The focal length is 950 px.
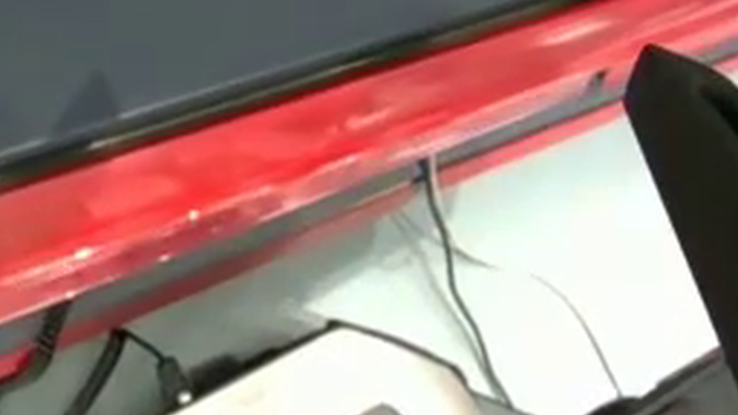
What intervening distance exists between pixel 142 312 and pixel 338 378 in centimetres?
28.8

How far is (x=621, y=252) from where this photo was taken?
1.573 m

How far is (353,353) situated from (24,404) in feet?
1.376

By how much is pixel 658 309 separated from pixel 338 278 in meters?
0.551

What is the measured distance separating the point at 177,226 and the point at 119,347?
0.922 meters

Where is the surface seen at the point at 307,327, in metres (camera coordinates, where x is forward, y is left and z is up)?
(1.318, 0.092, -0.163)

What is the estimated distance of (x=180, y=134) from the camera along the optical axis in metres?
0.291

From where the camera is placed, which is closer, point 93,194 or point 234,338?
point 93,194

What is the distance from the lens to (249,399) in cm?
104.8

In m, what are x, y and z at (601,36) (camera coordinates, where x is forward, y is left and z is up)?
(0.369, -0.085, 0.065)

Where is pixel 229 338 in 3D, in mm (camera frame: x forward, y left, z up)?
(1267, 192, -176)

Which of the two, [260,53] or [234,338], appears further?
[234,338]

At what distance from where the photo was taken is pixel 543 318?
1.493 m

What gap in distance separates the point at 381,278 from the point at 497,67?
1.040 metres

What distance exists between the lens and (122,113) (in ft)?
0.920

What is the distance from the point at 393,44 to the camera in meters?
0.328

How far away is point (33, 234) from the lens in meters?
0.278

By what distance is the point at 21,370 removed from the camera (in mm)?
1116

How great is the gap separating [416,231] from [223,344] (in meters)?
0.335

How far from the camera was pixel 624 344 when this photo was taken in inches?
61.24
